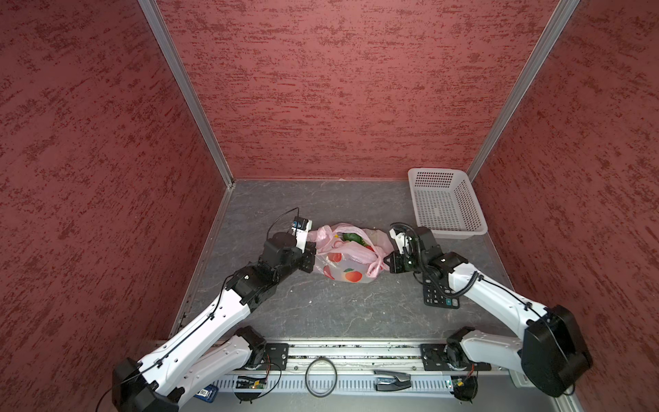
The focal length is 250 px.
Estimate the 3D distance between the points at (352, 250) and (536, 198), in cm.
65.4
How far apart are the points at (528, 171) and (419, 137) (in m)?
0.414
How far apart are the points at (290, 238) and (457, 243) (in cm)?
75.4
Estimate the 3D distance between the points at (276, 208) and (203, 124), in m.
0.450
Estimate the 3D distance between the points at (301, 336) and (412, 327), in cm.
36.5
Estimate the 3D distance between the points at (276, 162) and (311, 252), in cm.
67.3
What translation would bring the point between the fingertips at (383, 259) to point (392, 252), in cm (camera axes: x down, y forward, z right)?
-4.3, -10.0, 0.8
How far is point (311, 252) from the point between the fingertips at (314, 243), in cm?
11.1
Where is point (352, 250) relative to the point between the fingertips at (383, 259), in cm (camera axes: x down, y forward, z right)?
-3.6, -2.3, -11.0
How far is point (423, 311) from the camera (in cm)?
85.0
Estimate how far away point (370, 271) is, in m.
0.789
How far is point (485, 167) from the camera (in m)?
1.147
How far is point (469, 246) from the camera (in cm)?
102.2
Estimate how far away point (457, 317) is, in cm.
84.0
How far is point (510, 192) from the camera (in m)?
0.972
